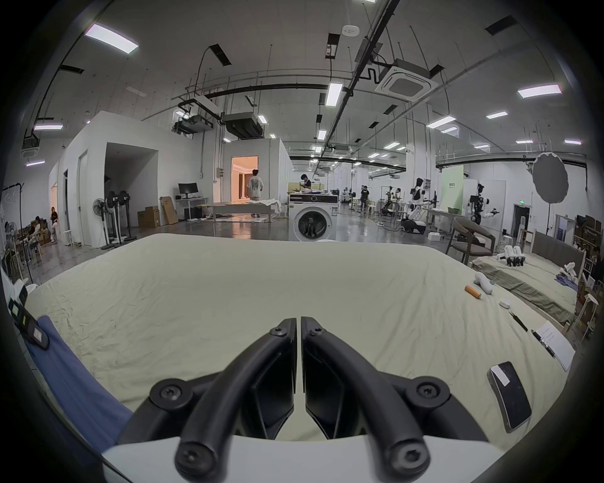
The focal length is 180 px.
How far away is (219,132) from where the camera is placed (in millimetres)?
5685

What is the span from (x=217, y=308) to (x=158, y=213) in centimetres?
573.6

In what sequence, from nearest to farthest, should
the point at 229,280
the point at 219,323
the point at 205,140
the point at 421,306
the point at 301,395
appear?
the point at 301,395, the point at 219,323, the point at 421,306, the point at 229,280, the point at 205,140

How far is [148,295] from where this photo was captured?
392 millimetres

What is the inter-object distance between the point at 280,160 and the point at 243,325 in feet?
23.90

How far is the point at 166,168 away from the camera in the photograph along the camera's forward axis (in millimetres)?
4311

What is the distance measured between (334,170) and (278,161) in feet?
8.59

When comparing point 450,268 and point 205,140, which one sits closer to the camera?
point 450,268

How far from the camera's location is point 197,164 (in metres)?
5.73

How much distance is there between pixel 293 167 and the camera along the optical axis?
25.635 ft

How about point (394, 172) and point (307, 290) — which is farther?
point (394, 172)

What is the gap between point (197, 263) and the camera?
0.65m

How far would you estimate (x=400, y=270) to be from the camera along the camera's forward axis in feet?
2.14

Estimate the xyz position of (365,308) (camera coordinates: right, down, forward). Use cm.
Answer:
(16.4, 17.2, 42.4)

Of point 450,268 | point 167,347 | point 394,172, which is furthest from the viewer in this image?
point 394,172

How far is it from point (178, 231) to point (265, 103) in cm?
687.0

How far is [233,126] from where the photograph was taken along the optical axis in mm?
5029

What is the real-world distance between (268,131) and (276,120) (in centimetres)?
70.4

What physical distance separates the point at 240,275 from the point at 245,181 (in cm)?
730.7

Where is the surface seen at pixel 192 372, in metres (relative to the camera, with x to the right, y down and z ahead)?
(-0.187, 0.222, 0.212)

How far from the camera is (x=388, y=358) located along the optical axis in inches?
10.33

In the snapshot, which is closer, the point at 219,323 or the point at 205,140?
the point at 219,323

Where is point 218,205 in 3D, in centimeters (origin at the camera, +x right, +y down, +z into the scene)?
(-102.5, -44.5, 201.7)
